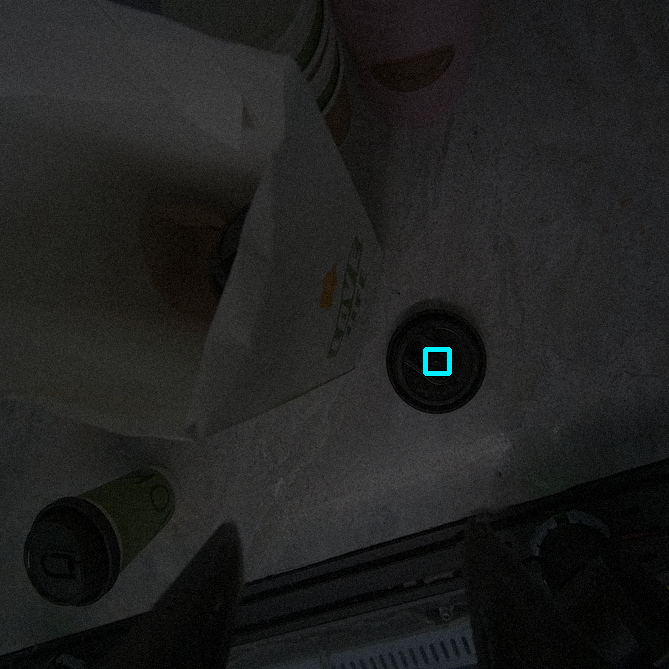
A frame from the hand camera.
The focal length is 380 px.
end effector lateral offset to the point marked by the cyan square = right 0.08 metres
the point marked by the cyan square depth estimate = 0.33 metres
